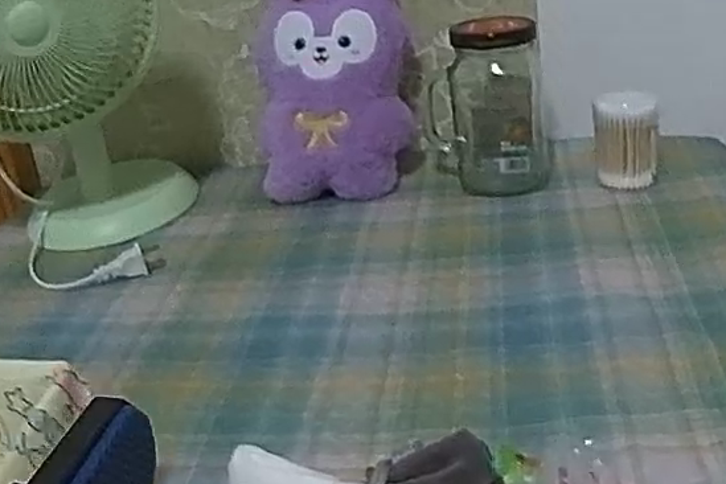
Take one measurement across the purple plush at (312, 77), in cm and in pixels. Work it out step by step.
Real size ≈ 12.2 cm
Edge pixels: (262, 81), (400, 71)
Size in the image = √((400 - 262)² + (81 - 71)²) = 138 px
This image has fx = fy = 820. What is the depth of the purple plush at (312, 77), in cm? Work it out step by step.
Depth = focal length · real size / size in the image = 820 · 12.2 / 138 = 72.5 cm
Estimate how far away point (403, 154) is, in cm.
79.0
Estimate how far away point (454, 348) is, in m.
0.484
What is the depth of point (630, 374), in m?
0.439
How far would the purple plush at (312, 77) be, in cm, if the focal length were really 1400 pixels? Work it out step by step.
Depth = focal length · real size / size in the image = 1400 · 12.2 / 138 = 123.8 cm
